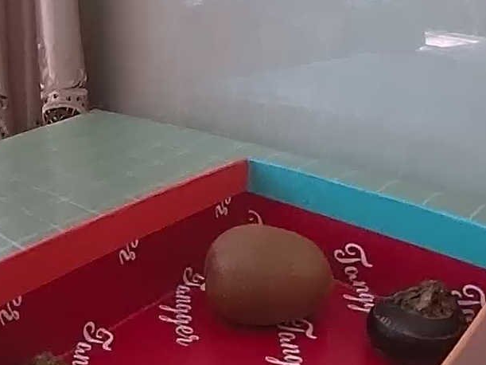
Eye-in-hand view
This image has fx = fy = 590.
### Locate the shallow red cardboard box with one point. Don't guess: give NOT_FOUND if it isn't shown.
(249,357)

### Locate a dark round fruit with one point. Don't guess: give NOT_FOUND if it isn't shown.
(417,321)

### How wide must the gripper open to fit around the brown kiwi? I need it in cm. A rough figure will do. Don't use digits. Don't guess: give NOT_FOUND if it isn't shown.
six centimetres

